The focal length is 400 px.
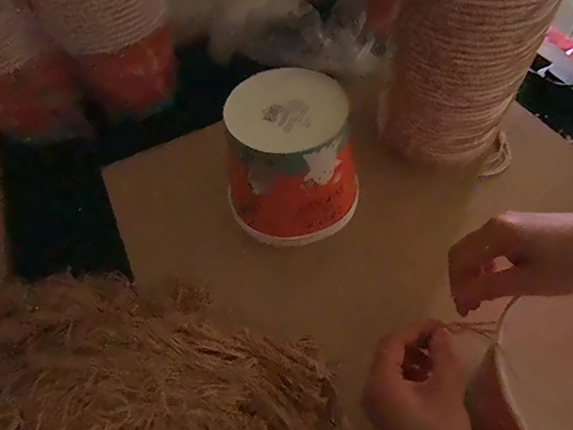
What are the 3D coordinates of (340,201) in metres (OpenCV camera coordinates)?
(0.059, -0.015, 0.443)

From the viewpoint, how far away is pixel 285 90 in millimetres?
425

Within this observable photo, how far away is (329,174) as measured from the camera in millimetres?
415

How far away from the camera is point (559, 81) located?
59.8 centimetres

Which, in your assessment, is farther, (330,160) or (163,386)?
(330,160)

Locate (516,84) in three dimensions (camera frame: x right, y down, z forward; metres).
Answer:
(0.264, -0.150, 0.459)

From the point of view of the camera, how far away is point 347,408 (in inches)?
14.72

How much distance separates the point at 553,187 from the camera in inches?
22.77

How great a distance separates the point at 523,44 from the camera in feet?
1.358

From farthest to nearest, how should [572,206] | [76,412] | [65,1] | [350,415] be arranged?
[572,206], [65,1], [350,415], [76,412]

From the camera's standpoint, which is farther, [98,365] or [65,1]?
[65,1]

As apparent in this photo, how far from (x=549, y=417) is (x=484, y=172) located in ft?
1.020

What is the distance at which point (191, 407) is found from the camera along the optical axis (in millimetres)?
358

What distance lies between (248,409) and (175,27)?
488mm

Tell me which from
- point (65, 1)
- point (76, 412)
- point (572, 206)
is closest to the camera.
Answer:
point (76, 412)

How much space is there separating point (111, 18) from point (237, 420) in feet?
1.637

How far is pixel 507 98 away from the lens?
475mm

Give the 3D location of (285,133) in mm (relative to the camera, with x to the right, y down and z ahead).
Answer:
(-1, -81, 403)

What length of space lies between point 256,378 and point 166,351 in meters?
0.086

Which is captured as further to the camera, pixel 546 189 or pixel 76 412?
pixel 546 189

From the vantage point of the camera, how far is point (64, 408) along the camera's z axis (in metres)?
0.333

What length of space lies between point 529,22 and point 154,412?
50.1 centimetres

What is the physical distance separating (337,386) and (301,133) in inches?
9.63
